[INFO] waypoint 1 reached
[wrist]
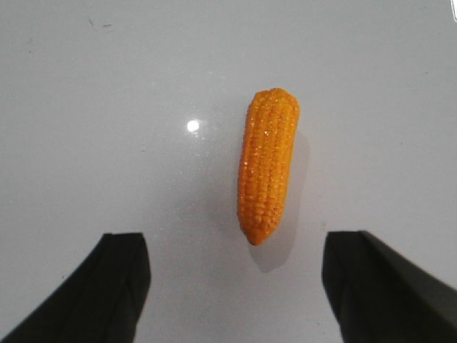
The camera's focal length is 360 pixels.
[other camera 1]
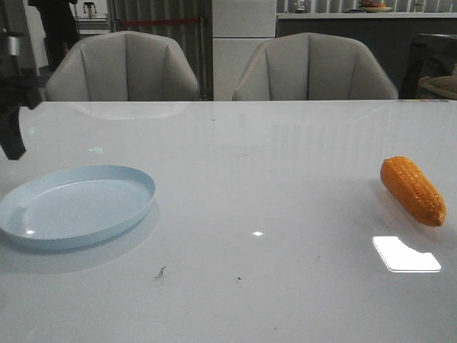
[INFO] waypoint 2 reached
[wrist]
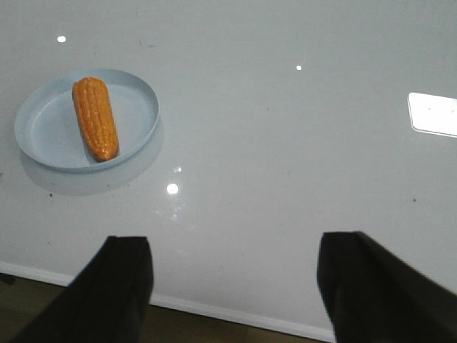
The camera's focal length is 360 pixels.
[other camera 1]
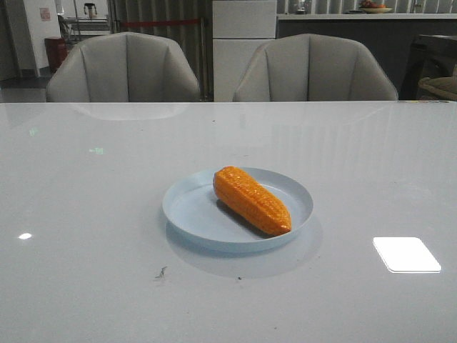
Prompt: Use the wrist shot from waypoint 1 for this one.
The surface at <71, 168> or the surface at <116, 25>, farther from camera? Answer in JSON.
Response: {"result": "surface at <116, 25>"}

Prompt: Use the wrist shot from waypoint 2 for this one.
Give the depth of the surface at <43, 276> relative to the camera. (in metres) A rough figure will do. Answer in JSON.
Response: {"result_m": 0.38}

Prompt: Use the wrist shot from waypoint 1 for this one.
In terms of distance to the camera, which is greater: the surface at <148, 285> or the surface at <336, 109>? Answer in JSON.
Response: {"result": "surface at <336, 109>"}

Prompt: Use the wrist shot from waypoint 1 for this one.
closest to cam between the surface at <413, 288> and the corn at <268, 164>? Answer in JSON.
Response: {"result": "surface at <413, 288>"}

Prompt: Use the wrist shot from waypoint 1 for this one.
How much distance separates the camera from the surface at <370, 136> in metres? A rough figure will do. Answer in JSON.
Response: {"result_m": 0.34}

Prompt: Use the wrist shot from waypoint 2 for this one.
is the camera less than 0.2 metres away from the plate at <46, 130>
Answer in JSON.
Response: {"result": false}

